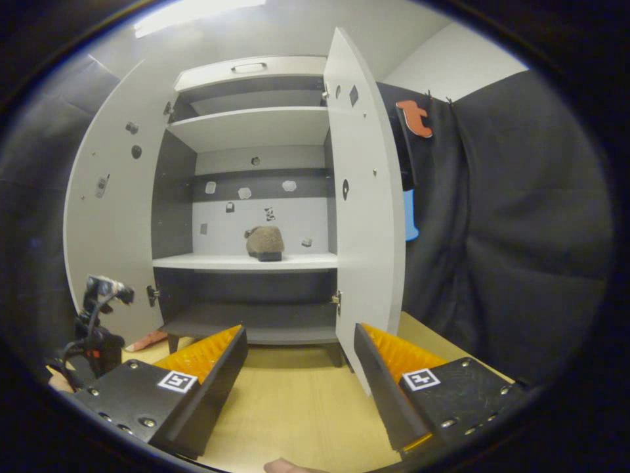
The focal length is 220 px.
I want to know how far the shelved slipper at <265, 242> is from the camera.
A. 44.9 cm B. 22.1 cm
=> A
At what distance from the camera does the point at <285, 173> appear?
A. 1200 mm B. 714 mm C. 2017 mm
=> B
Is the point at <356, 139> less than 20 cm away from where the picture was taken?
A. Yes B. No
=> B
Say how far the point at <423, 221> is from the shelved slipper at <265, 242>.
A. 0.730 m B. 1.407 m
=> A
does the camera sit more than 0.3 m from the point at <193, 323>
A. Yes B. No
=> A
